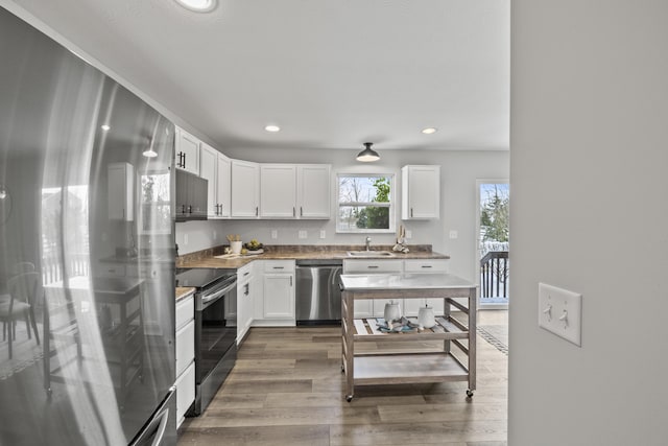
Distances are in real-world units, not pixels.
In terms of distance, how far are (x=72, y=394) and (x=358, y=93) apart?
255cm

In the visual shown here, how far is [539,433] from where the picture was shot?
2.54 feet

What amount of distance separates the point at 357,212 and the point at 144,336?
3846mm

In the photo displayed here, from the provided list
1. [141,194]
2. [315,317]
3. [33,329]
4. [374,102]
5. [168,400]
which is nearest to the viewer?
[33,329]

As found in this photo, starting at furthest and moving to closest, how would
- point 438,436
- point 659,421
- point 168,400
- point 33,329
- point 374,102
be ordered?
point 374,102
point 438,436
point 168,400
point 33,329
point 659,421

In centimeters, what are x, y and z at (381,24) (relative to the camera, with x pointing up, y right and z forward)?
(111, 27, 167)

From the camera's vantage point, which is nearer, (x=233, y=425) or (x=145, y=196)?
(x=145, y=196)

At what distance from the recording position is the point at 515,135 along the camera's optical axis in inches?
34.1

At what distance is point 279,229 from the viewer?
457cm

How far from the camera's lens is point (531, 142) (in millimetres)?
790

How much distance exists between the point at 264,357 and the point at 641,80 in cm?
316

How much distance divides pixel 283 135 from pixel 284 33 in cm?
212

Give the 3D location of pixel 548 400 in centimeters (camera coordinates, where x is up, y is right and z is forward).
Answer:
(-44, 53, 74)

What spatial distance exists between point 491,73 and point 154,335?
2.64m

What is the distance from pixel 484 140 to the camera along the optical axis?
412cm

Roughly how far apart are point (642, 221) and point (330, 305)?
3.61 meters

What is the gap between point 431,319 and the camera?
242 cm

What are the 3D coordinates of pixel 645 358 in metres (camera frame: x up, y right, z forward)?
(-0.23, 0.53, 0.51)

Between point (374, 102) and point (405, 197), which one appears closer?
point (374, 102)

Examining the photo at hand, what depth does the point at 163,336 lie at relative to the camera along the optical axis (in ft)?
3.93

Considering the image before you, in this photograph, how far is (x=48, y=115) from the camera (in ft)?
2.11

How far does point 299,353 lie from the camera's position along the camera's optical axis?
3.07 m

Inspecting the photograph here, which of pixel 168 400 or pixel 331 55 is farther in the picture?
pixel 331 55
